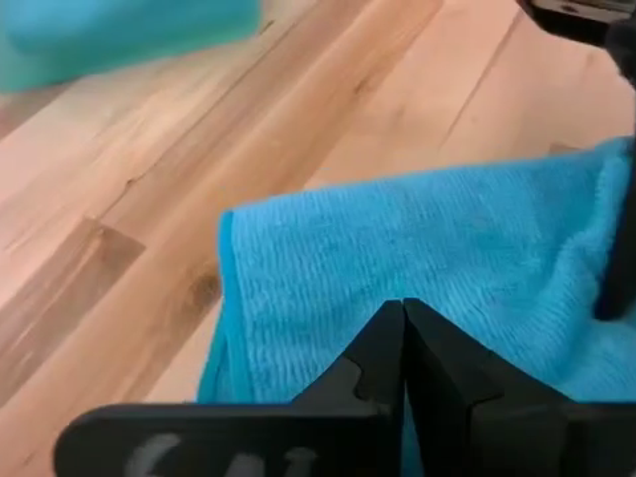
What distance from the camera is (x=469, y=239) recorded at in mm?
136

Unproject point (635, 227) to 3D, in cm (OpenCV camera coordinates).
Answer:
(8.9, -0.3, 11.2)

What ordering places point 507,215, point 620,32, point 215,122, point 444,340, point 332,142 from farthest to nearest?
point 215,122 > point 332,142 > point 507,215 > point 620,32 > point 444,340

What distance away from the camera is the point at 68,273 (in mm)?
183

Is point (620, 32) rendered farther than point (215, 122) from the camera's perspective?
No

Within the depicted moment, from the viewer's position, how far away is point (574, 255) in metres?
0.127

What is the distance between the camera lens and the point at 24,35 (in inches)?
10.08

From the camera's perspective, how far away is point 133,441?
0.122ft

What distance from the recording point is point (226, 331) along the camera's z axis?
0.427ft

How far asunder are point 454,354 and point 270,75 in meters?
0.206

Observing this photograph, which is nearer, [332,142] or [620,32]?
[620,32]

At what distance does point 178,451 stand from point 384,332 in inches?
2.05

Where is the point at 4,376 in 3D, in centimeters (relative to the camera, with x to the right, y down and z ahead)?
(-10.9, 4.9, 16.0)

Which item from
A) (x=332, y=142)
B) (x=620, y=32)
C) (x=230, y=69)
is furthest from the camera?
(x=230, y=69)

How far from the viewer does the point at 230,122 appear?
0.221m

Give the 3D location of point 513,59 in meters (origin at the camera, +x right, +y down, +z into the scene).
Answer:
(0.099, -0.091, 0.209)

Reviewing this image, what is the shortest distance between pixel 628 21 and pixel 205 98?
19.4cm

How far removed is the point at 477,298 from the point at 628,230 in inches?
1.83

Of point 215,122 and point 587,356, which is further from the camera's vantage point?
point 215,122

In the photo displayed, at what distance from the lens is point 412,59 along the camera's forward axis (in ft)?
0.736

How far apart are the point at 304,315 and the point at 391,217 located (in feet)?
0.142

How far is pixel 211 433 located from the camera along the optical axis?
3.6 centimetres

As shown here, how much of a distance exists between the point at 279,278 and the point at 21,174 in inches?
6.62
